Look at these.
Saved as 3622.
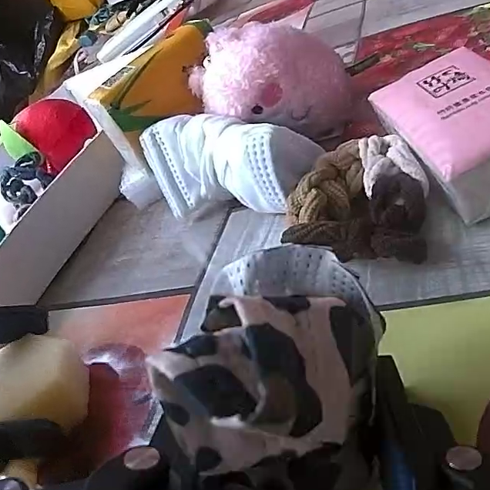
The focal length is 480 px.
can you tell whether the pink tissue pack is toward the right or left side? right
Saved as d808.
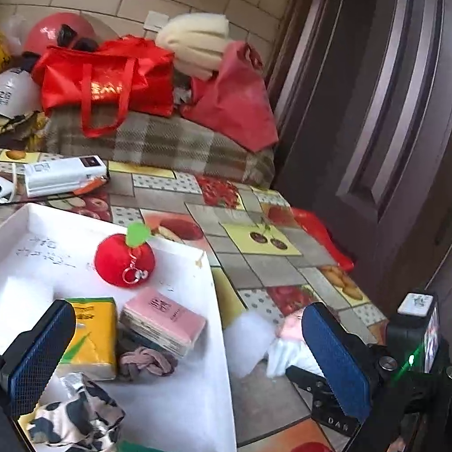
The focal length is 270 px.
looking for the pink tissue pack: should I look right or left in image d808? left
